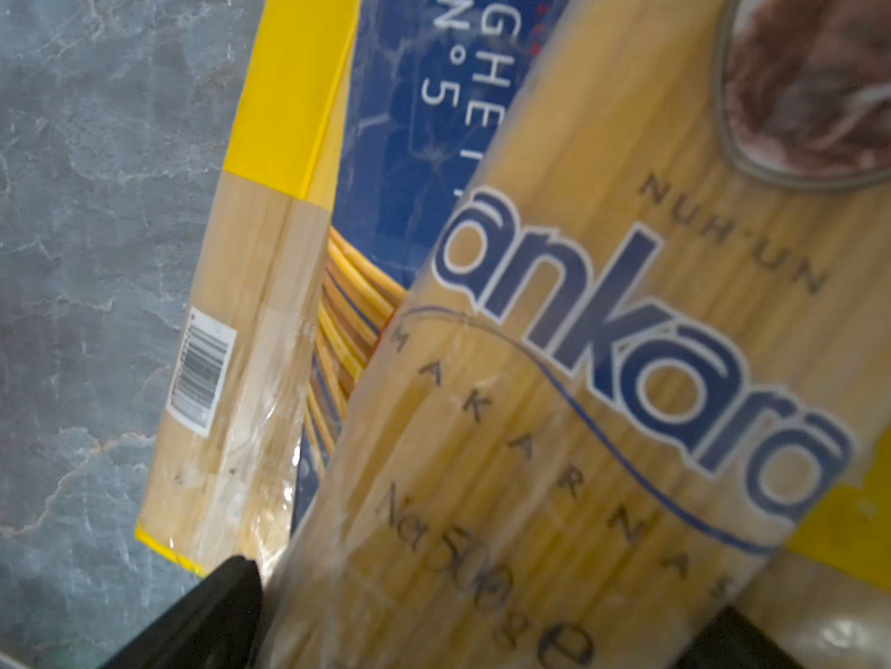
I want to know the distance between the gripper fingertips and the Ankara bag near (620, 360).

The Euclidean distance from the gripper fingertips to the Ankara bag near (620, 360) is 0.064 m.

